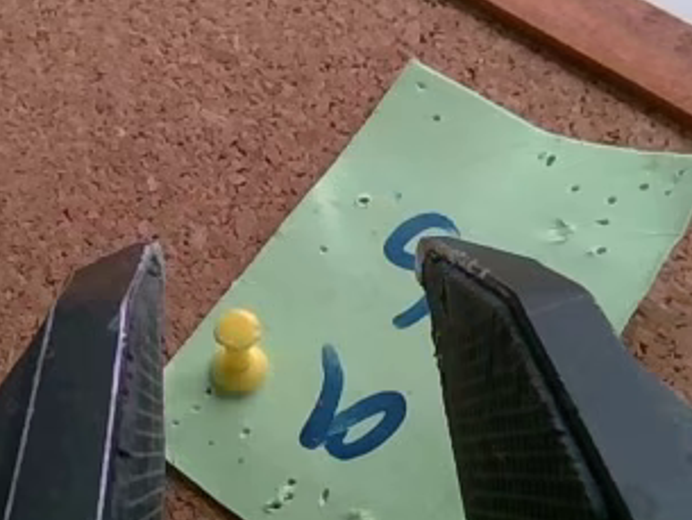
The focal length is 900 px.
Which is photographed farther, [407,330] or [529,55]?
[529,55]

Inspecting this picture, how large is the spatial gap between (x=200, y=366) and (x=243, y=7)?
74 millimetres

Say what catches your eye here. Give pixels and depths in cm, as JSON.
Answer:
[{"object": "yellow pushpin", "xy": [241, 350], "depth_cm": 12.6}, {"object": "green note", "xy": [384, 353], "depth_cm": 13.3}]

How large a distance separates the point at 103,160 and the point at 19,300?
2.9 centimetres

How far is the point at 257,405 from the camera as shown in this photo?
127 millimetres

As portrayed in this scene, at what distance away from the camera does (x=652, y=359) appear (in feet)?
0.44

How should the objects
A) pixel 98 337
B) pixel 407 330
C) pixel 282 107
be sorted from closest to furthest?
pixel 98 337
pixel 407 330
pixel 282 107

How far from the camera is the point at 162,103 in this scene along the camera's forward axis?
0.15 m

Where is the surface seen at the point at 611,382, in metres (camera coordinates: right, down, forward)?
(0.019, 0.009, 0.071)

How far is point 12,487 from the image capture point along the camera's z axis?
6.0 cm

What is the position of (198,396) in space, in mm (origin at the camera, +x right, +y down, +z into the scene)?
(-21, 20, 127)

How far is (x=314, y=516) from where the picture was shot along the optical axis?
12.0 centimetres

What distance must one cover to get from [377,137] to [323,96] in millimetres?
13

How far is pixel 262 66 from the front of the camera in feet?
0.53

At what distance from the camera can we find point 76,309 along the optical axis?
79 millimetres

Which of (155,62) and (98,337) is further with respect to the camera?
(155,62)

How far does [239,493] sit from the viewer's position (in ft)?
0.40

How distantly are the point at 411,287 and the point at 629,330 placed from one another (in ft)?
0.10
